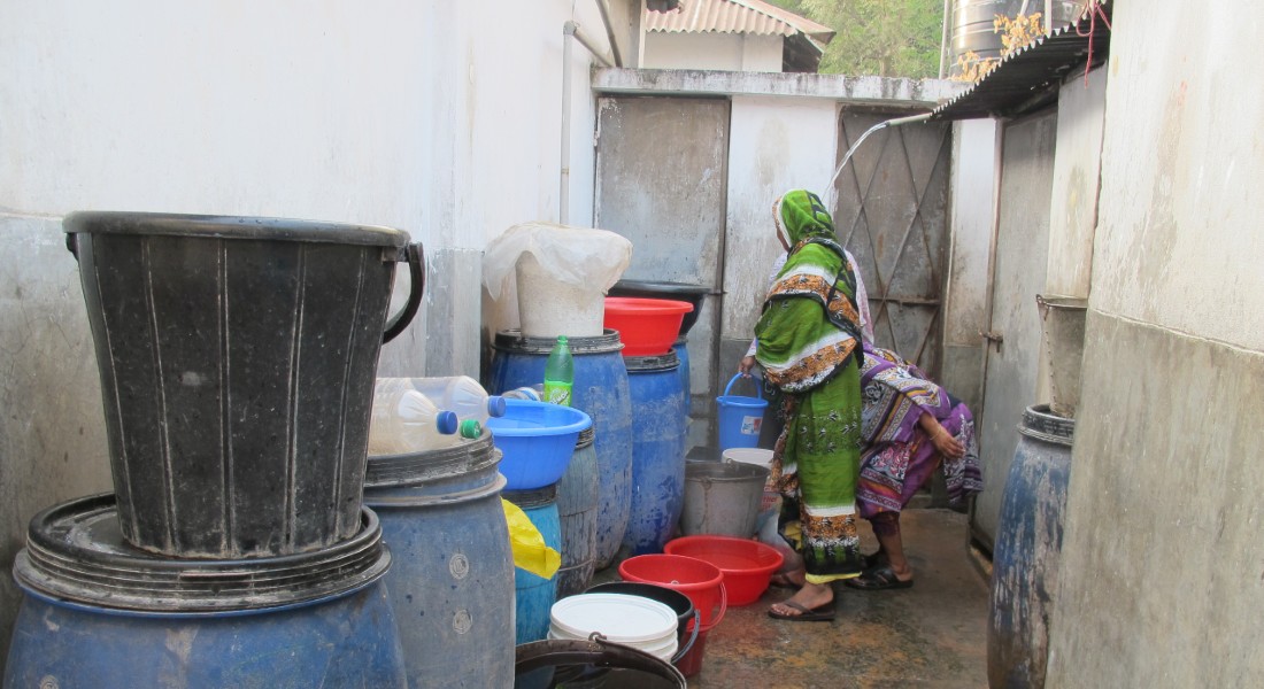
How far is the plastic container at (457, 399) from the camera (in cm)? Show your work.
Opposite edges: (418, 377), (500, 416)
Real size ~ 24.9 cm
Apparent size = sqrt((500 - 418)**2 + (416 - 377)**2) = 91 px
Focal length ~ 990 px
Depth = focal length * real size / apparent size = 990 * 24.9 / 91 = 270.9 cm
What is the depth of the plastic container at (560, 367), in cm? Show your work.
Opposite edges: (563, 336), (556, 404)
Real size ~ 29.1 cm
Apparent size = sqrt((563 - 556)**2 + (404 - 336)**2) = 68 px
Depth = focal length * real size / apparent size = 990 * 29.1 / 68 = 423.7 cm
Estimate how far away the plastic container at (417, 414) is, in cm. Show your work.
Opposite edges: (370, 421), (458, 421)
Real size ~ 21.1 cm
Apparent size = 458 - 370 = 88 px
Depth = focal length * real size / apparent size = 990 * 21.1 / 88 = 237.4 cm
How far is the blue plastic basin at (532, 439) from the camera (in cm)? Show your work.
Opposite edges: (486, 423), (592, 423)
Real size ~ 33.5 cm
Apparent size = 592 - 486 = 106 px
Depth = focal length * real size / apparent size = 990 * 33.5 / 106 = 312.9 cm
